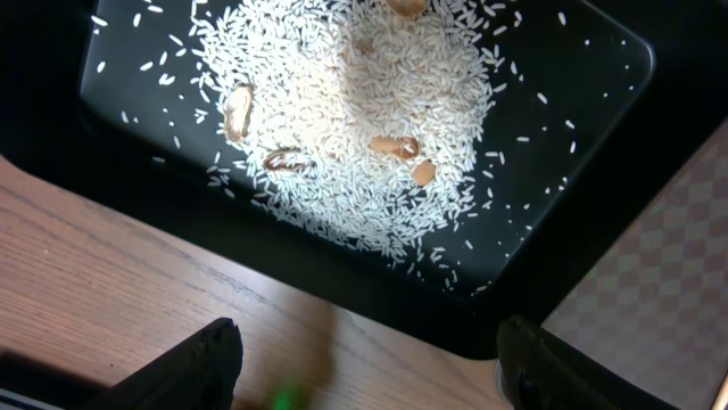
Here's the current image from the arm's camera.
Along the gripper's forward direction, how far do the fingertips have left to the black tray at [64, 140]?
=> Around 0.10 meters forward.
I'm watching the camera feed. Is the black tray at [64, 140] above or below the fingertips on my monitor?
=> The black tray at [64, 140] appears above the fingertips in the picture.
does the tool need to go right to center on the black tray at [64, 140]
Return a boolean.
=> False
